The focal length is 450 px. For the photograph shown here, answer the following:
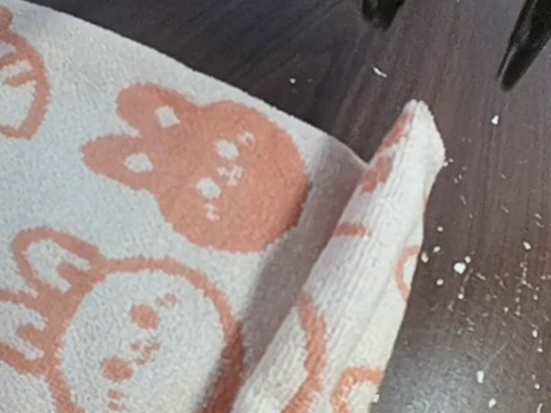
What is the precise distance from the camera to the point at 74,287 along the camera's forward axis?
102 mm

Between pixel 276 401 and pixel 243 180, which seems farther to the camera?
pixel 243 180

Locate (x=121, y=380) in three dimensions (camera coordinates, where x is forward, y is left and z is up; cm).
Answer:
(9.4, 3.6, -4.0)

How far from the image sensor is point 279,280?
11.9cm

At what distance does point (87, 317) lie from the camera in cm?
9.9

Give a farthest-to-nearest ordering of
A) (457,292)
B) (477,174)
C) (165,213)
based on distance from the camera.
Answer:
(477,174), (457,292), (165,213)

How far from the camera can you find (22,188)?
0.111 metres

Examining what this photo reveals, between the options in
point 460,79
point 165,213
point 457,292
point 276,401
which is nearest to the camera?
point 276,401

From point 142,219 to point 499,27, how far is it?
12.14 inches

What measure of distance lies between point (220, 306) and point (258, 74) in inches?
4.32

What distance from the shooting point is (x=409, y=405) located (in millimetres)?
122

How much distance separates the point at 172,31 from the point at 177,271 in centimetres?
12.4

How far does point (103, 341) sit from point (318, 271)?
2.13 inches

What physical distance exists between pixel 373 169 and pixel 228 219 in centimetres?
4.2

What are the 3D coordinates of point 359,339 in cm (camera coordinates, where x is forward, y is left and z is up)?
(10.5, -2.1, -3.2)

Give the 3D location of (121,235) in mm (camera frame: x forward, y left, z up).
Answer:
(113, 40, -7)

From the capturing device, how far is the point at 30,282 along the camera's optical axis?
0.099 metres

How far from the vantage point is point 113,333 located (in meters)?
0.099

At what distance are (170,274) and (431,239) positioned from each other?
9.7 centimetres

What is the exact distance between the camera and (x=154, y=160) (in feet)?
0.418

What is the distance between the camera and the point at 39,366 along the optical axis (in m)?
0.090

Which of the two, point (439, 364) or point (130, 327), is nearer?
point (130, 327)

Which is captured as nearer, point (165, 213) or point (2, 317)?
point (2, 317)
